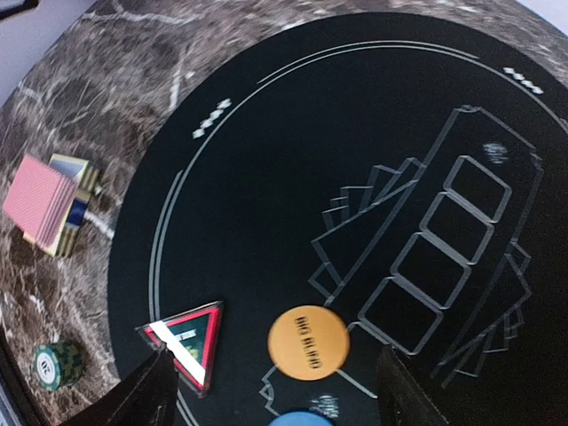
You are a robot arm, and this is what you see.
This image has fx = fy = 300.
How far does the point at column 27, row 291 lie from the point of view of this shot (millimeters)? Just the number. 239
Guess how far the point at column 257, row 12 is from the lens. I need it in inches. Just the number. 10.8
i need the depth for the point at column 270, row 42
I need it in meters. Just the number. 0.254
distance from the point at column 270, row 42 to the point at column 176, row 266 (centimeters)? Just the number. 21.4
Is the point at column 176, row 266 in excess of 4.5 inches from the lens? yes
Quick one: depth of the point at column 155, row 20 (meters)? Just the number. 0.308
